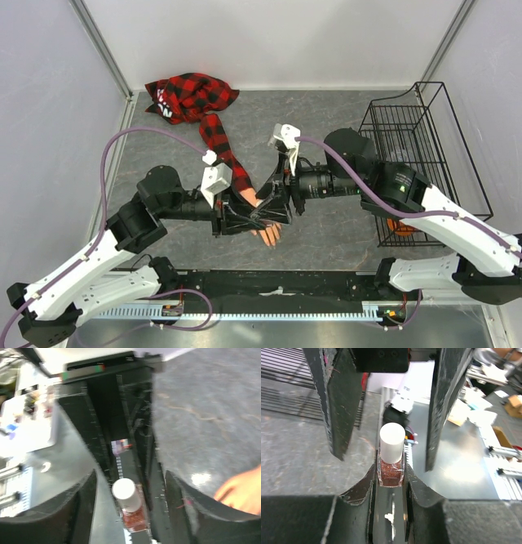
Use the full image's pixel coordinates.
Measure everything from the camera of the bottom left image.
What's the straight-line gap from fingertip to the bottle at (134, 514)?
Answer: Around 3.1 centimeters, I'd say.
